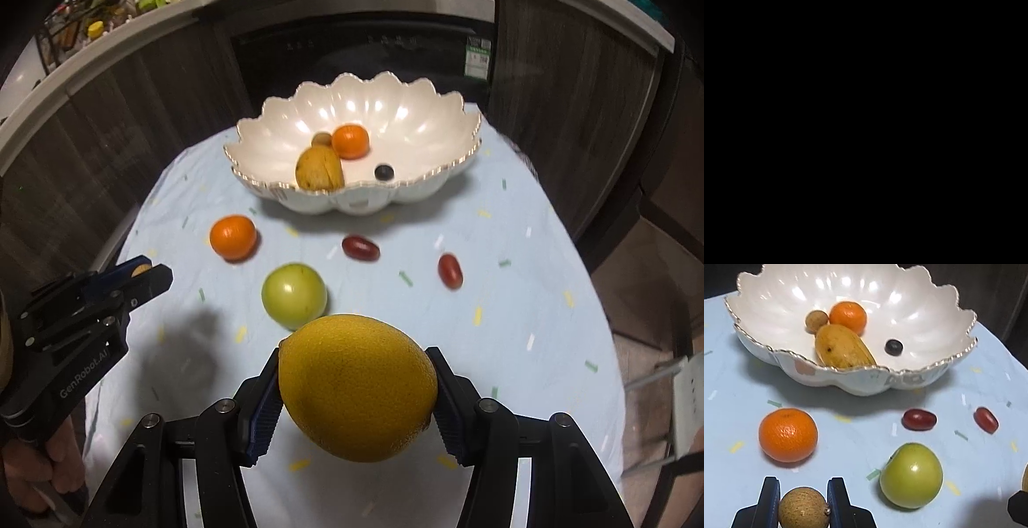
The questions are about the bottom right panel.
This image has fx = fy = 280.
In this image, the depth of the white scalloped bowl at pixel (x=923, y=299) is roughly 37.2 cm.
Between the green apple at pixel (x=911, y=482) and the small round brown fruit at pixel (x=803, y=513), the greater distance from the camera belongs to the green apple.
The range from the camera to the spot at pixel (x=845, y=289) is 39.2 cm.
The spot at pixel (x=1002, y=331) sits 70.3 cm from the camera.
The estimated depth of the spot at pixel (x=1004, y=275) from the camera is 57.5 cm.
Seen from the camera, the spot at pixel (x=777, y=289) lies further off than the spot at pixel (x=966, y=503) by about 12.1 cm.
